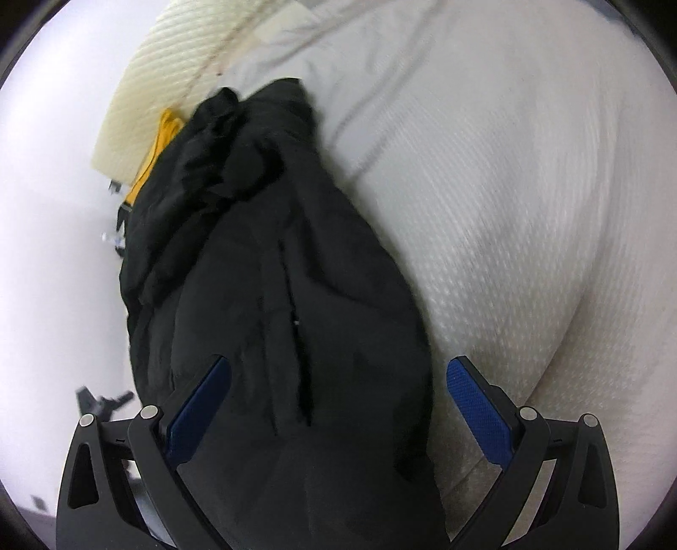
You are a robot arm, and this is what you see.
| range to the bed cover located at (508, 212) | 11.8 centimetres. |
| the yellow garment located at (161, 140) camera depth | 81.4 centimetres. |
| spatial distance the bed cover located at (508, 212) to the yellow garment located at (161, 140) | 124.8 centimetres. |
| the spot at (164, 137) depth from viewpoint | 80.2 centimetres. |
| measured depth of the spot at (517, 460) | 4.2 centimetres. |
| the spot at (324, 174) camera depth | 18.7 centimetres. |
